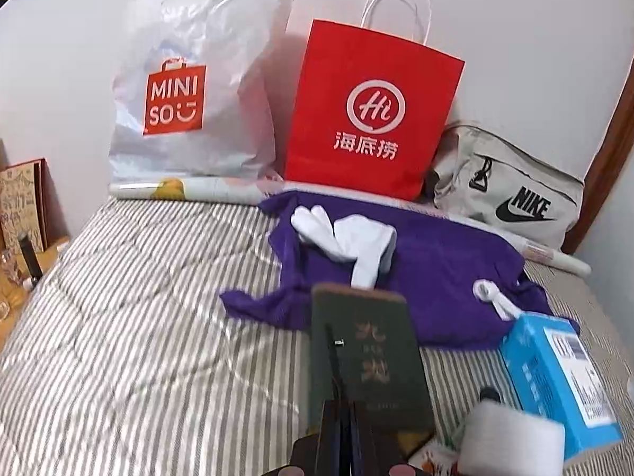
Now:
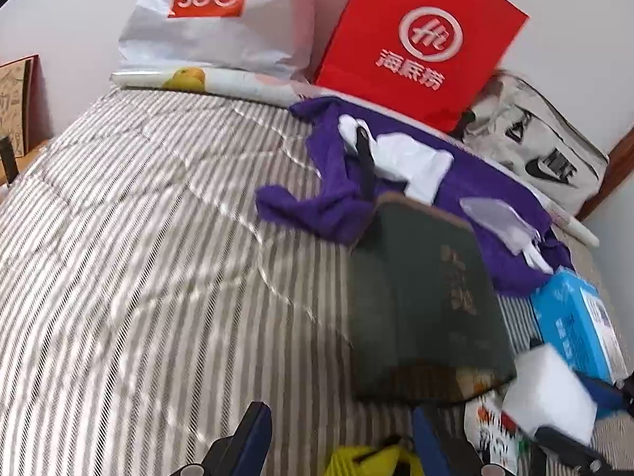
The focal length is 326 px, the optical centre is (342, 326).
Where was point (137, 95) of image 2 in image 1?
[130, 206]
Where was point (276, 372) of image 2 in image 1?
[236, 440]
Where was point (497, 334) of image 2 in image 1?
[412, 396]
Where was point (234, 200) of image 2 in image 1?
[208, 302]
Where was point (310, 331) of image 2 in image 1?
[265, 406]
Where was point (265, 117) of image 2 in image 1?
[238, 218]
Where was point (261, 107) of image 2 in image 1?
[235, 208]
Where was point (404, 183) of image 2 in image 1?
[354, 262]
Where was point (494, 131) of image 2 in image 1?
[459, 186]
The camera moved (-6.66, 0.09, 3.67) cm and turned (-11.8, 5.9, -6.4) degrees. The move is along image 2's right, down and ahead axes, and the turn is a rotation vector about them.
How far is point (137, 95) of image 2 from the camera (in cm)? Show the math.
In image 1: (130, 206)
Lens distortion: too large to triangulate
Depth by eye ≈ 25.1 cm
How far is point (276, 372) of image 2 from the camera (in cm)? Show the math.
In image 1: (236, 440)
Lens distortion: too large to triangulate
Depth by eye ≈ 17.7 cm
